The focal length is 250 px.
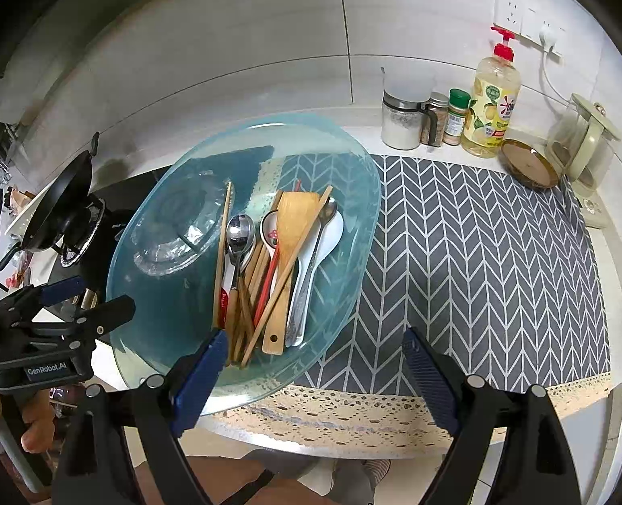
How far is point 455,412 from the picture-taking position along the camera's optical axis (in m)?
0.059

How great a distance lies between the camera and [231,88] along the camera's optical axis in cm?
41.0

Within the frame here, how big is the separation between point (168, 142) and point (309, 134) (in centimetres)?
46.5

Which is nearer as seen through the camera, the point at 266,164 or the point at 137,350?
the point at 137,350

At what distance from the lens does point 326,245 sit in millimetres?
288

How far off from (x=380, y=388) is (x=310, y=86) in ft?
1.657

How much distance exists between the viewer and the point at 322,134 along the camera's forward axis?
27.7 centimetres

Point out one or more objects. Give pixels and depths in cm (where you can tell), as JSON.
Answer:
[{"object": "round wooden lid", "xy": [527, 163]}, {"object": "metal spoon", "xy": [240, 234], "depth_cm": 28.2}, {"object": "herringbone mat", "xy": [491, 252], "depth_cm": 27.3}, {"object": "clear blue plastic basin", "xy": [169, 312]}, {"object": "kettle", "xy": [583, 151]}, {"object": "soap bottle", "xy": [495, 107], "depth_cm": 27.3}]

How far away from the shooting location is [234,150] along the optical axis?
12.63 inches

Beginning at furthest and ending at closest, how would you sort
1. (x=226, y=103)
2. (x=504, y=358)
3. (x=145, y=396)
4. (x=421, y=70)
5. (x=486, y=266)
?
1. (x=226, y=103)
2. (x=421, y=70)
3. (x=486, y=266)
4. (x=504, y=358)
5. (x=145, y=396)

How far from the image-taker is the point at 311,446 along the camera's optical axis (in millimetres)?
192

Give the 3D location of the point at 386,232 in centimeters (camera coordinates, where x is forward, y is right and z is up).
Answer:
(31.3, 9.8, 2.6)

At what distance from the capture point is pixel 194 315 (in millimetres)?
282

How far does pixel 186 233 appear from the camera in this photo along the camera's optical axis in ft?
1.129

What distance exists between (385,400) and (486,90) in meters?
0.473

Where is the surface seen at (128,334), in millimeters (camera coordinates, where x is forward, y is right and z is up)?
(174, -171, -74)

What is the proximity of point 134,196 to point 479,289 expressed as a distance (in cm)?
69.9

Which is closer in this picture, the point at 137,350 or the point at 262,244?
the point at 137,350
